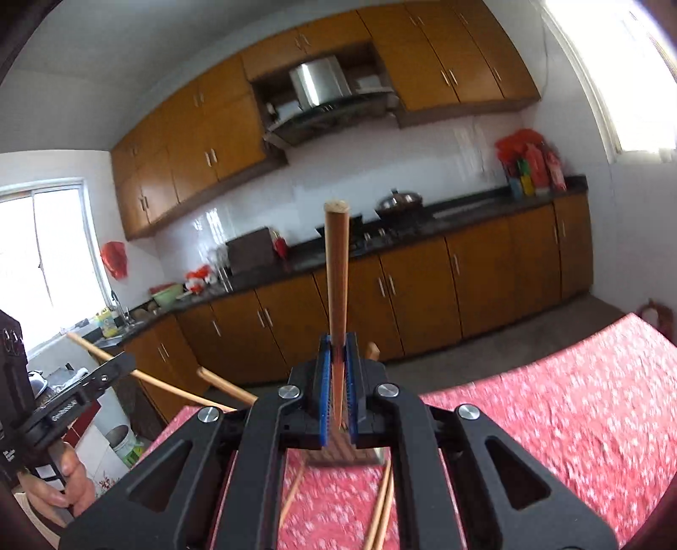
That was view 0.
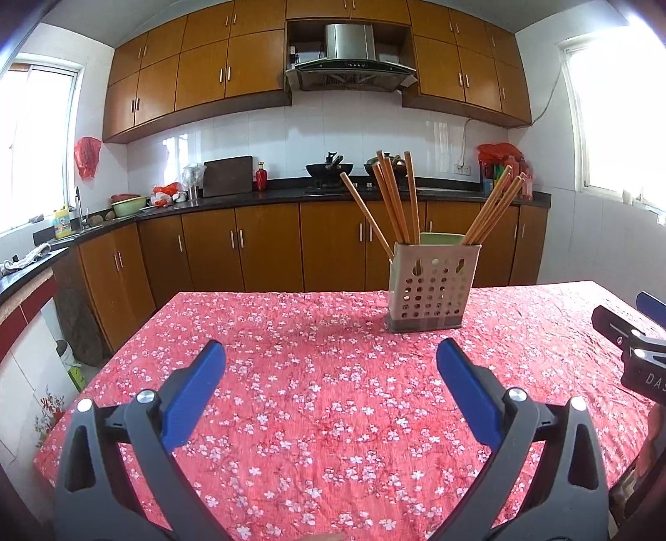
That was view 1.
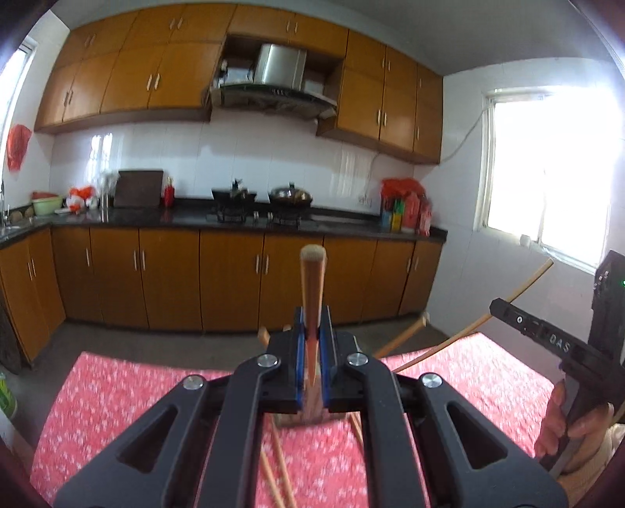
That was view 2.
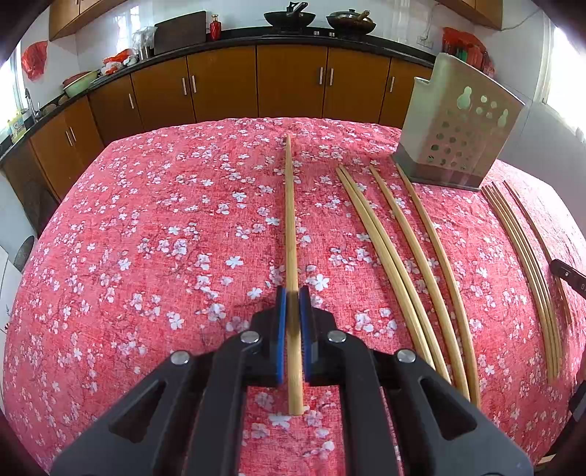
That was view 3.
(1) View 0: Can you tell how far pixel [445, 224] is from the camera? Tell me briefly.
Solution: Maybe 1.36m.
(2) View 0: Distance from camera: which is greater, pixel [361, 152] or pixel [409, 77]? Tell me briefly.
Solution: Looks like pixel [361, 152].
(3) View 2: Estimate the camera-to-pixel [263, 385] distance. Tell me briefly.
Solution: 0.07m or so.
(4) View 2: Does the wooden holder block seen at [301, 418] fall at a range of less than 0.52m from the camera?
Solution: Yes
